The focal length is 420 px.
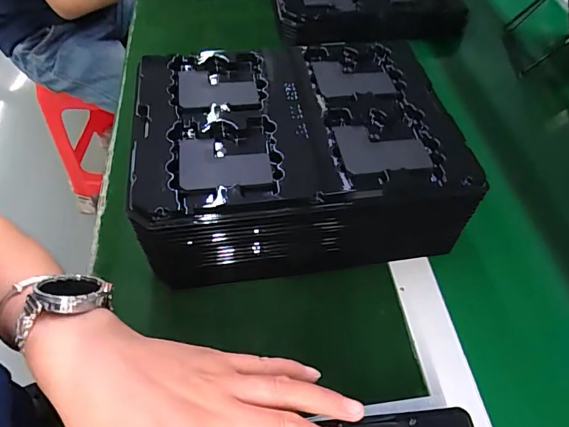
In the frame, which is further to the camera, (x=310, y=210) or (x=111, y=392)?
(x=310, y=210)

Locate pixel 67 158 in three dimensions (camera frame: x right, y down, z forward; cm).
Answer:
(-60.9, -15.4, 118.3)

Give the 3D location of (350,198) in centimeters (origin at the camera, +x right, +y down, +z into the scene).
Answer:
(5.3, -1.2, 34.0)

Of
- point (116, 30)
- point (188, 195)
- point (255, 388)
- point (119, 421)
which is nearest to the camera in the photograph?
point (119, 421)

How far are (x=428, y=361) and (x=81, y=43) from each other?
2.883ft

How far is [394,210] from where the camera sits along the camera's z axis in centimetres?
35.6

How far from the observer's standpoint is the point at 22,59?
90.8 cm

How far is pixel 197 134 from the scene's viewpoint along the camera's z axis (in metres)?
0.378

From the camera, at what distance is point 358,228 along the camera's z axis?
0.370 meters

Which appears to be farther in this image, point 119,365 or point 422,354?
point 422,354

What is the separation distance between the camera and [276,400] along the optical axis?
247mm

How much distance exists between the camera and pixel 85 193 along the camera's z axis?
4.263 feet

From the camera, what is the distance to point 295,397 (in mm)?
250

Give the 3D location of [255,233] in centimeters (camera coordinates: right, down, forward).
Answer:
(-2.4, 1.6, 35.1)

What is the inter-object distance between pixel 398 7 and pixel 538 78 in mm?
244

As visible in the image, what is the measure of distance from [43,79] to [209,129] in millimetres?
780

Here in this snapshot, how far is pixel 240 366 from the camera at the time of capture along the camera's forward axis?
267 mm

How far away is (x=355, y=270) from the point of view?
1.377ft

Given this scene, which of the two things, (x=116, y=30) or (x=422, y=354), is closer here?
(x=422, y=354)

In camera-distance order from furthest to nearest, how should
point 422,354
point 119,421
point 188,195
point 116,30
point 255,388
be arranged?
point 116,30
point 422,354
point 188,195
point 255,388
point 119,421

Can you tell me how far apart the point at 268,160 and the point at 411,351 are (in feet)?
0.690

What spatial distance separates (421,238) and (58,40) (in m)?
0.910

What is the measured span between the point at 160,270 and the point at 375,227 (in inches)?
7.94
